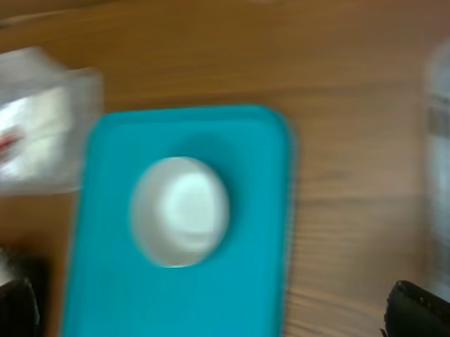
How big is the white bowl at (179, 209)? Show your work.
True size ≈ 12.8 cm
Opposite edges: (179, 157), (179, 266)
Apparent size = 266 - 157 = 109 px
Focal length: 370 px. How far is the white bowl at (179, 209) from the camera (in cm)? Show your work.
Depth = focal length × true size / apparent size = 370 × 12.8 / 109 = 43.4 cm
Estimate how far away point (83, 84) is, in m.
0.56
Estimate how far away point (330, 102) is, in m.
0.39
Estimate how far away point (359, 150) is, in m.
0.37
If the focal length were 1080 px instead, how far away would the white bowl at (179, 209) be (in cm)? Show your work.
Depth = focal length × true size / apparent size = 1080 × 12.8 / 109 = 126.8 cm
